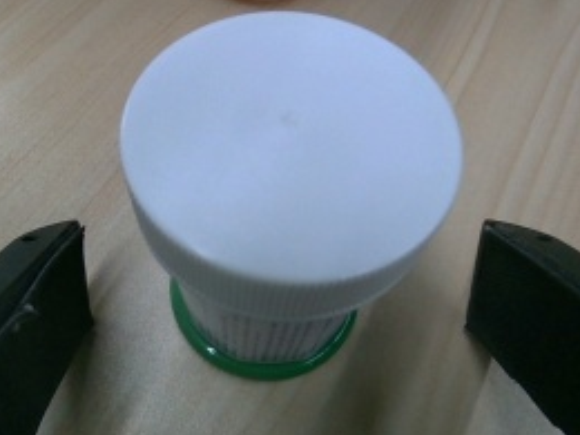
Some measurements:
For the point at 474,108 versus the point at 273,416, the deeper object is the point at 474,108.
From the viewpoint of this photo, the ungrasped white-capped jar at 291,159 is 6 centimeters away.
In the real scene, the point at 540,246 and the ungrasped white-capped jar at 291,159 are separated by 5 centimeters, point to point.
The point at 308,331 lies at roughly 8 centimeters from the camera.
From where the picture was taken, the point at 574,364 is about 7 centimeters away.
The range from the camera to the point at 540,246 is 8 centimeters.
